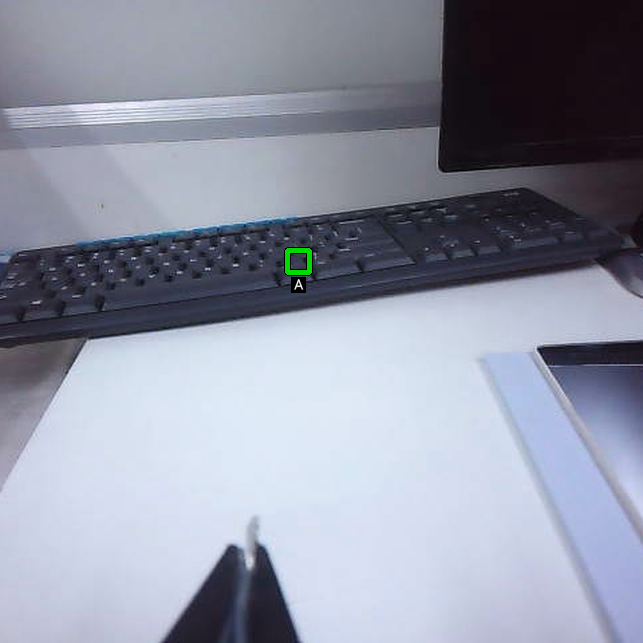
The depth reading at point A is 40.8 cm.
